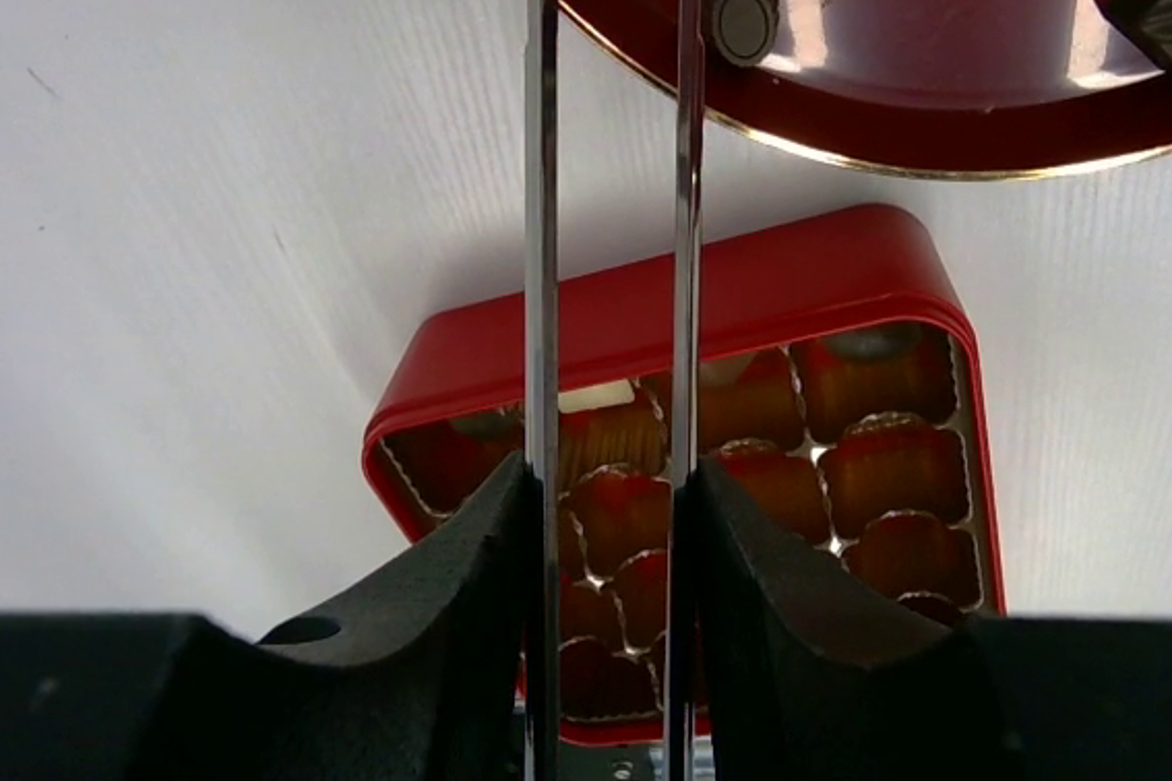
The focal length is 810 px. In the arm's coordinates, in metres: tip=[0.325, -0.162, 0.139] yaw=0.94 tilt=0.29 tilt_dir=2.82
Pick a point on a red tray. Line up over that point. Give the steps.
Red tray: pixel (854, 269)
Spot straight below the gripper: (649, 203)
Offset right in the picture ≈ 0.058 m
Offset up in the picture ≈ -0.001 m
Picture right, in the arm's axes = (cos(yaw), sin(yaw)) = (cos(0.94), sin(0.94)) = (0.590, 0.808)
Picture up, in the arm's axes = (-sin(yaw), cos(yaw)) = (-0.808, 0.590)
Move = offset right × picture right + offset up × picture up = 0.058 × (0.590, 0.808) + (-0.001) × (-0.808, 0.590) = (0.035, 0.046) m
Target = tip + move = (0.325, -0.162) + (0.035, 0.046) = (0.360, -0.116) m
Distance to move = √(0.035² + 0.046²) = 0.058 m
Lined up before the move (within 0.02 m)? 0.058 ≥ 0.02, so no
